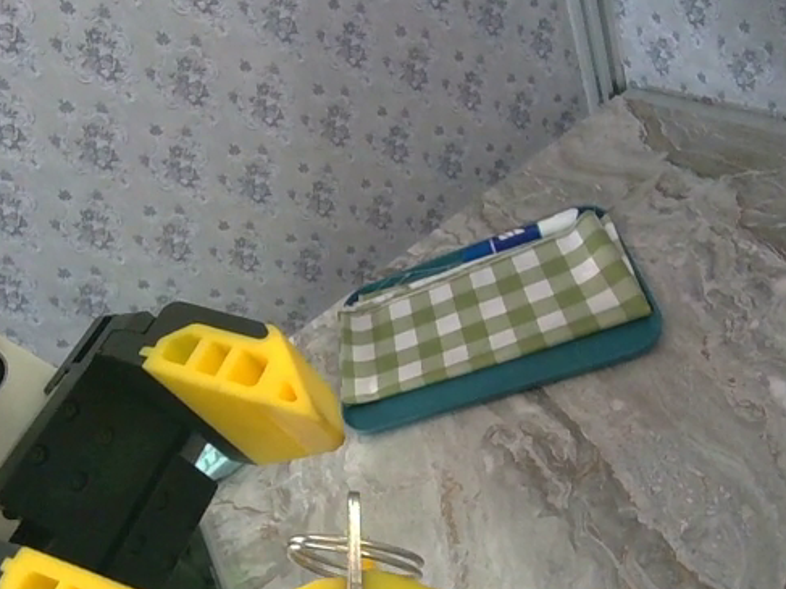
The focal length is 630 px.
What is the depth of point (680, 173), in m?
0.662
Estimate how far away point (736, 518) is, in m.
0.422
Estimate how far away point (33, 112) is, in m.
0.603
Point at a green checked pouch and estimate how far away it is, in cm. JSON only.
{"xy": [510, 304], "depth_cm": 63.6}
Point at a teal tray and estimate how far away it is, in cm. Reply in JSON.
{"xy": [610, 347], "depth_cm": 54.7}
